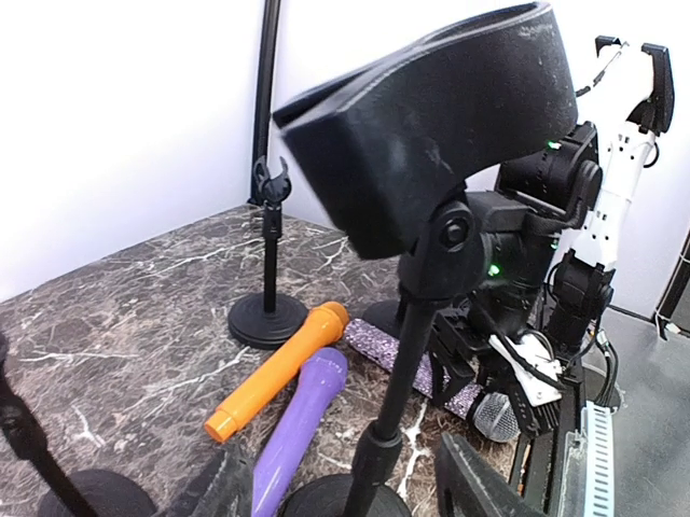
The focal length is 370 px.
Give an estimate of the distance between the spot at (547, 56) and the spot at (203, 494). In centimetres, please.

I get 13.6 cm.

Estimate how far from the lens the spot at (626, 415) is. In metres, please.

Depth: 0.355 m.

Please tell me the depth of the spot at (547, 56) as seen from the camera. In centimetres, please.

The spot at (547, 56) sits about 8.0 cm away.

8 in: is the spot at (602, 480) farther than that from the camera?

Yes

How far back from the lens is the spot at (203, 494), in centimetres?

About 6.2 cm.

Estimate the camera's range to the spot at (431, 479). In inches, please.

3.1 in, roughly.

